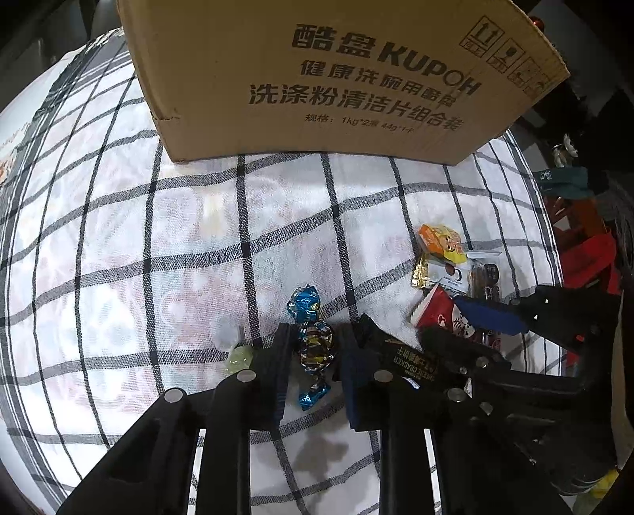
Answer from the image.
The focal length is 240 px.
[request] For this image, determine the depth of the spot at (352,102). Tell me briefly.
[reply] Close to 105 mm.
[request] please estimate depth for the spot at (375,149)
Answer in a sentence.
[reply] The spot at (375,149) sits about 155 mm away.
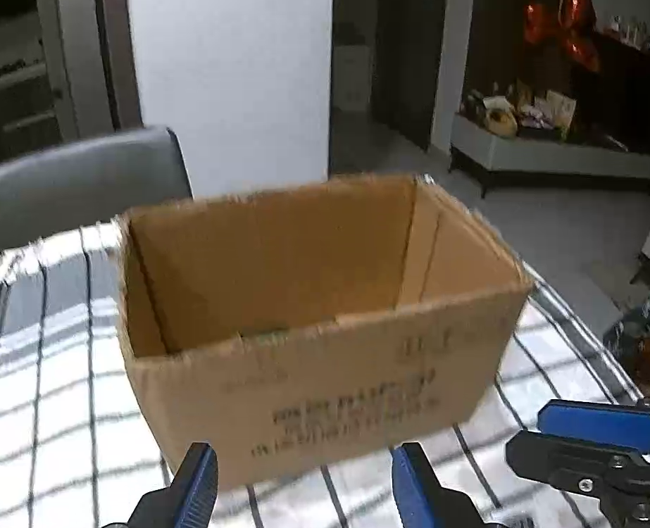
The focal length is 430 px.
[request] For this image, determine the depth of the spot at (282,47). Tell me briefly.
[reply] Close to 1225 mm.
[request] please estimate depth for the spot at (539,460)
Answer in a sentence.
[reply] The spot at (539,460) sits about 130 mm away.
